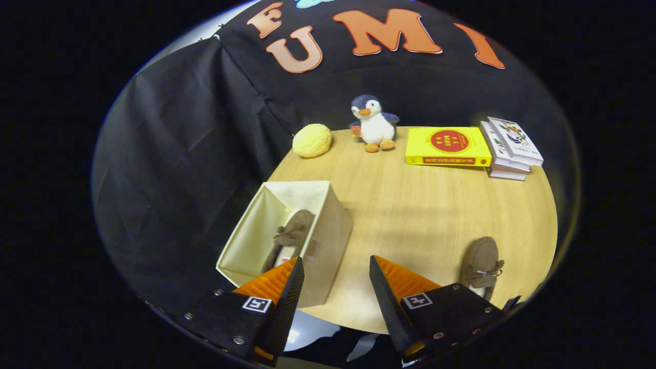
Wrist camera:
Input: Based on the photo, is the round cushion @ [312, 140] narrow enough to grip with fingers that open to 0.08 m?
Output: no
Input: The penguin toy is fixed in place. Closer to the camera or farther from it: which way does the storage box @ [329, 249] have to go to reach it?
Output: farther
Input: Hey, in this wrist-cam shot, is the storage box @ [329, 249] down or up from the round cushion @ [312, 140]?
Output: down
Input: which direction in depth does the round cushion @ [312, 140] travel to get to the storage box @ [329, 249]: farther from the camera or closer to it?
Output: closer
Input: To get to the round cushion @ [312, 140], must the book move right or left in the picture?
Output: left
